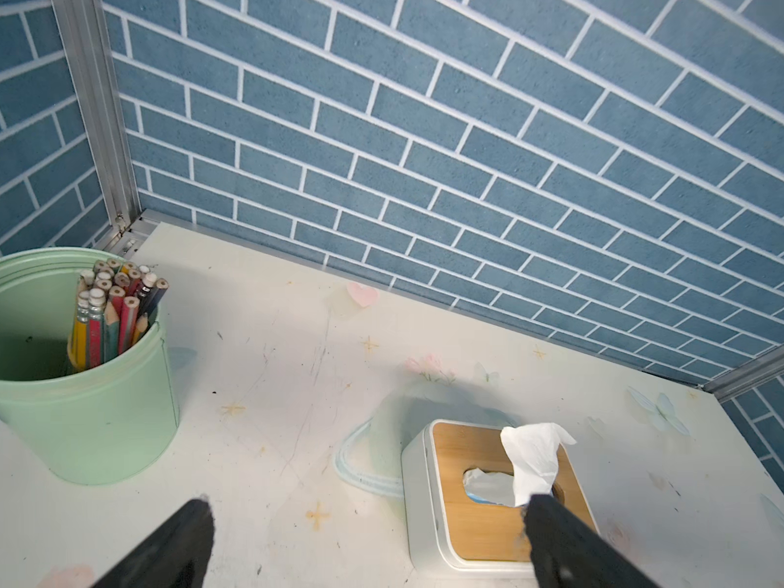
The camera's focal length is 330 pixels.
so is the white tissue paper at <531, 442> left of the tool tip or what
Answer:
no
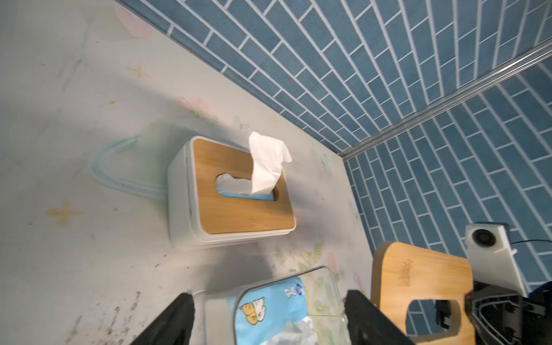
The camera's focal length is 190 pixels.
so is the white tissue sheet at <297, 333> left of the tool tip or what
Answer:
no
